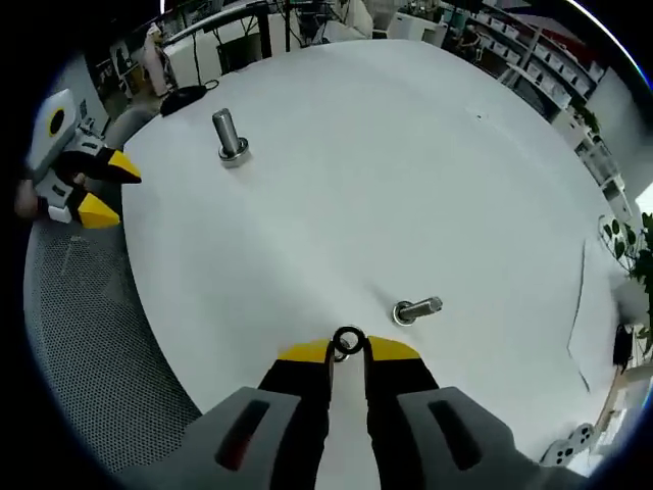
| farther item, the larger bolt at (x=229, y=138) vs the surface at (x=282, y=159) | The surface at (x=282, y=159). |
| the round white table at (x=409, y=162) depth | 9.1 inches. |
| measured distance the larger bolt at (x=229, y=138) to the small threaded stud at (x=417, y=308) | 9.1 inches. |
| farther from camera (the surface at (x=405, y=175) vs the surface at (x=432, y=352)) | The surface at (x=405, y=175). |
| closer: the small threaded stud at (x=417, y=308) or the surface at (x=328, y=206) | The small threaded stud at (x=417, y=308). |
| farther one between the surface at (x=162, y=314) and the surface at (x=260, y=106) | The surface at (x=260, y=106). |
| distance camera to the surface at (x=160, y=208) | 7.6 inches. |
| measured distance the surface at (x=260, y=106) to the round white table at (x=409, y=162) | 9.5 inches. |
